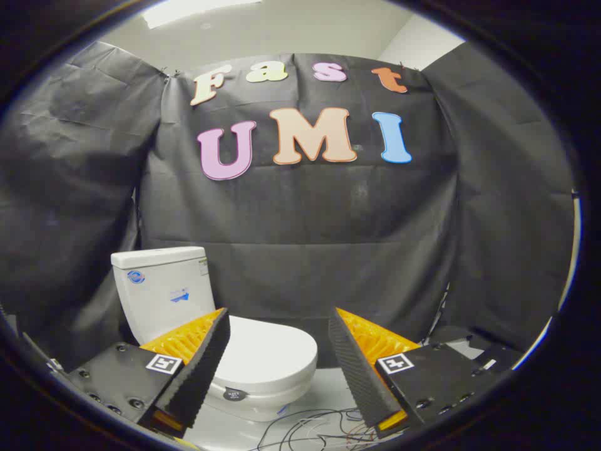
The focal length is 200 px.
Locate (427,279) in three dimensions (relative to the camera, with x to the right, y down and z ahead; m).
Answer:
(0.598, 0.278, 0.795)

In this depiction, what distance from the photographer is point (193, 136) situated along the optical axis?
825mm

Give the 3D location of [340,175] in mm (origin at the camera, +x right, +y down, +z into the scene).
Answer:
(162, -233, 796)

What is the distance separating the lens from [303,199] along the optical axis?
0.811 m

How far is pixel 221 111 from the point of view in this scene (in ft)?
2.605

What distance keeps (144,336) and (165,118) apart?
1.164m

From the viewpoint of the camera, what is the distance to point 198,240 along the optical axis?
83.1 cm

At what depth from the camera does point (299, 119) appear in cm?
77.5

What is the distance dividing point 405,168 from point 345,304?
0.726 metres

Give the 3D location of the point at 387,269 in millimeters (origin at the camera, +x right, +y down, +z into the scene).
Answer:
(380, 210, 811)

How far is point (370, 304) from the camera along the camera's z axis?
0.811 m

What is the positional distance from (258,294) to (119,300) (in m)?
0.633

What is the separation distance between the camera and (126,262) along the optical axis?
1.278 feet

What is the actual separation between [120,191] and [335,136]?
96.8 centimetres

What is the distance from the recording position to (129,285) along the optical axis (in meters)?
0.386

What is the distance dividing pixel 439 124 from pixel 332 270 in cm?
103.0

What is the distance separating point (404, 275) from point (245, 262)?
2.290 feet

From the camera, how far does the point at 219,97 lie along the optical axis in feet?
2.585
